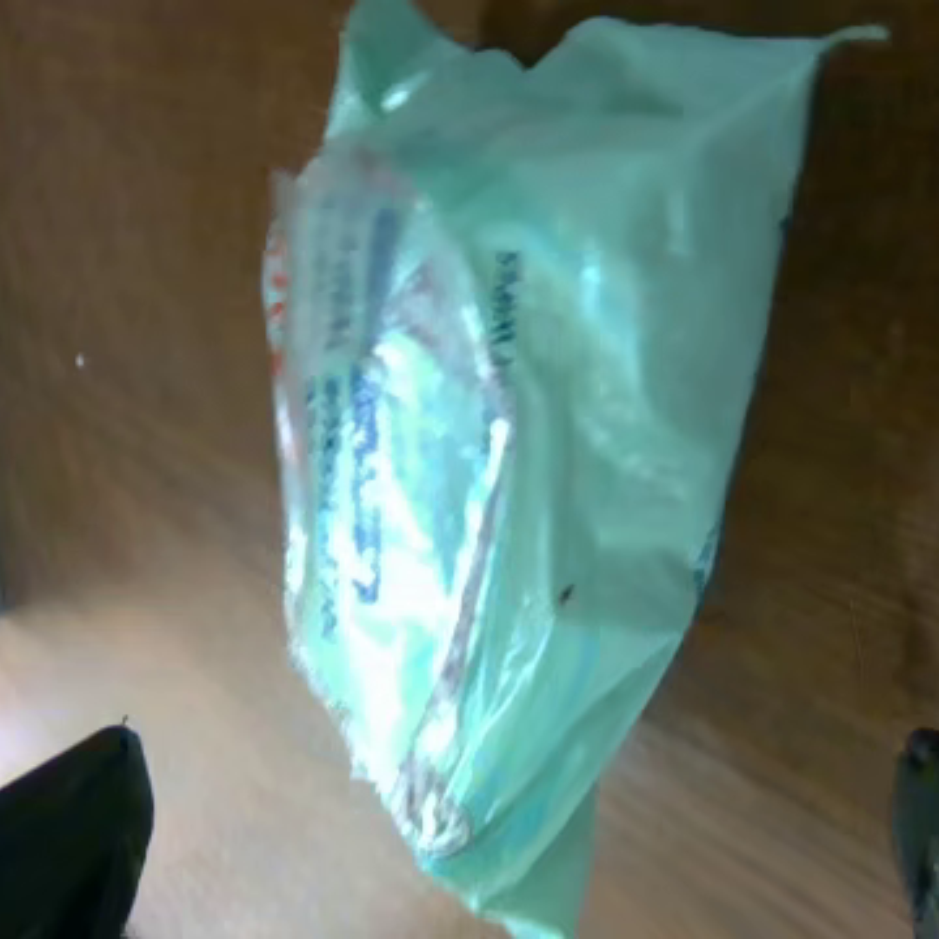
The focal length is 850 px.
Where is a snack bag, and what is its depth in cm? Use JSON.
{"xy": [525, 243], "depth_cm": 8.0}
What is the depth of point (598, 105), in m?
0.085
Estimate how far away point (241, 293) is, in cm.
18.9
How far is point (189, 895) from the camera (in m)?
0.346
